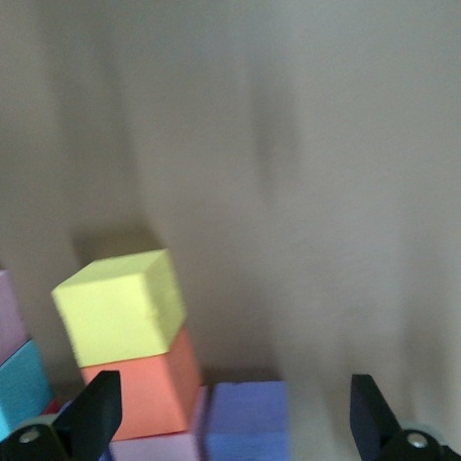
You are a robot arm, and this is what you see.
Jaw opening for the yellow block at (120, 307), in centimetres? 8.3 cm.
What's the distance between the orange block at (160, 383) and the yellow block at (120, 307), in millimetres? 61 mm.
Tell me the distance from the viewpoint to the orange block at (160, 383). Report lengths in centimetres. 26.8 cm.
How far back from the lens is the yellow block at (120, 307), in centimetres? 25.3 cm.
